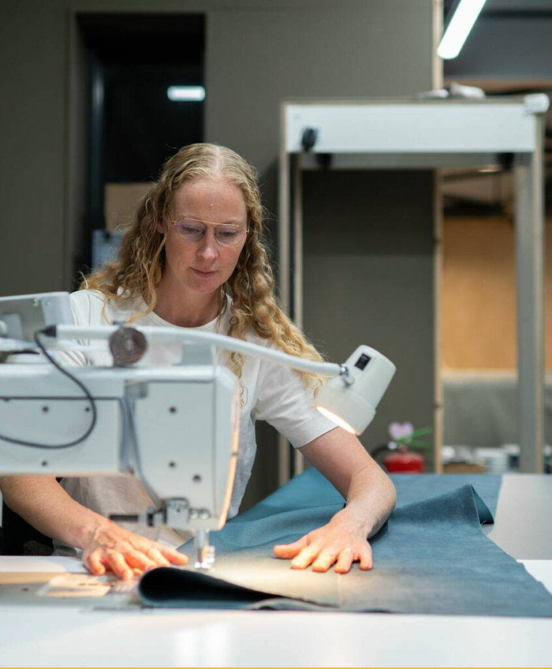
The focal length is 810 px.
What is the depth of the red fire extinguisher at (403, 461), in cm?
342.2
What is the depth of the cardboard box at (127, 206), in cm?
394.3
